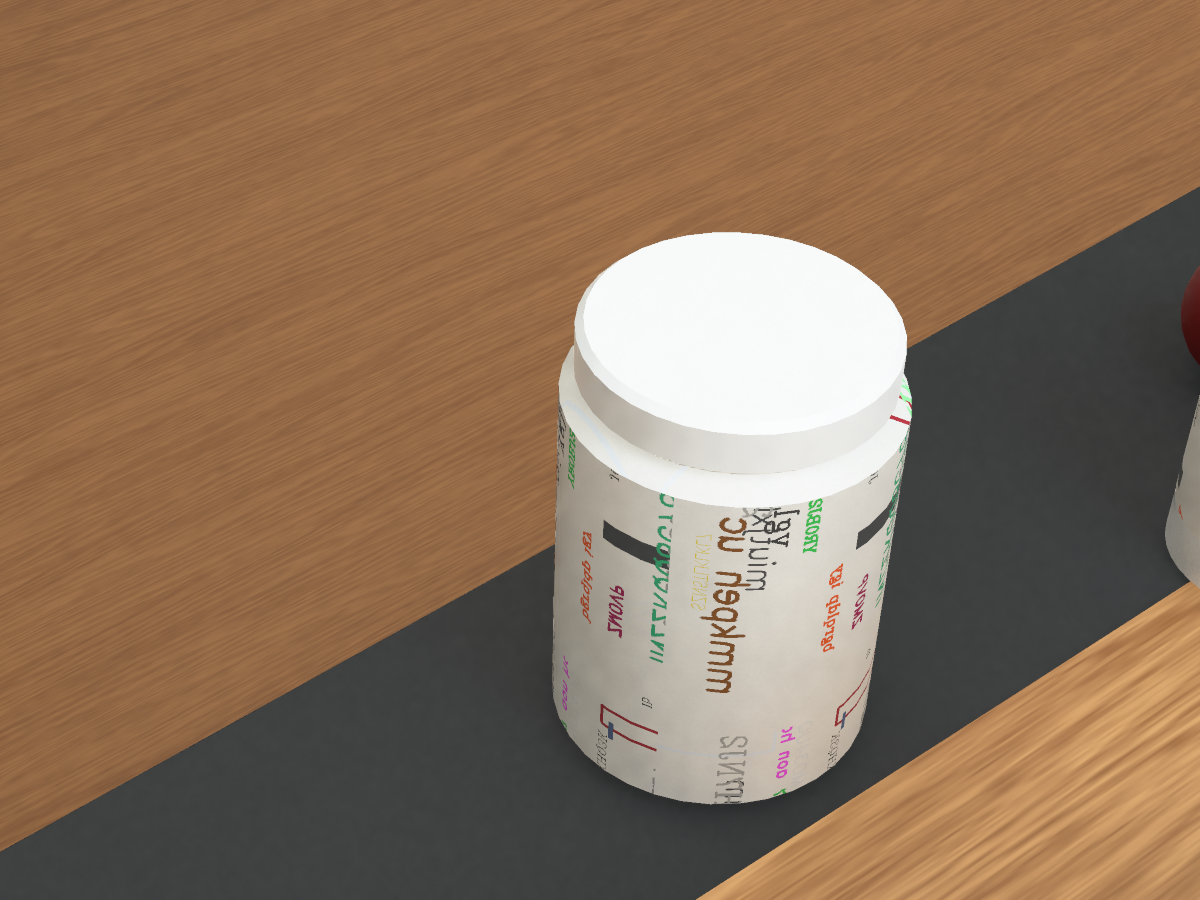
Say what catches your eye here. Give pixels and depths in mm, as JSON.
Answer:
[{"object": "jar", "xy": [725, 513], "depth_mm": 481}]

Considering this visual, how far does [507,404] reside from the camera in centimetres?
163.9

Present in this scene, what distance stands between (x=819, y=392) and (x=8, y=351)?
4.241 ft

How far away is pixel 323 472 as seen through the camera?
1.573 meters

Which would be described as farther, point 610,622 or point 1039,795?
point 1039,795

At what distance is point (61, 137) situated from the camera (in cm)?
190.3

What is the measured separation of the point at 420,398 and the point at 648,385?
3.842ft

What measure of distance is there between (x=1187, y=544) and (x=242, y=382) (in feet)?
3.692

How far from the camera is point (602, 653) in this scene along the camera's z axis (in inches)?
20.73

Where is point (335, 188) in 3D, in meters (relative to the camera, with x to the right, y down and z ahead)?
(-0.224, -0.222, 1.855)

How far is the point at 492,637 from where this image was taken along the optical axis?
594mm

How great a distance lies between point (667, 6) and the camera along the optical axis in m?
2.115

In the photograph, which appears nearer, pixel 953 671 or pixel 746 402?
pixel 746 402

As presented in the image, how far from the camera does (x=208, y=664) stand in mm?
1424

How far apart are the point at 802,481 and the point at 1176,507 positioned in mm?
182

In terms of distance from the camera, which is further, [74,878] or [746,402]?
[74,878]

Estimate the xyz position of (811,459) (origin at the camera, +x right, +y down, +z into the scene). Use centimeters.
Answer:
(4.6, 0.2, 47.9)

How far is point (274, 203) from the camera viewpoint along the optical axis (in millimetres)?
1835
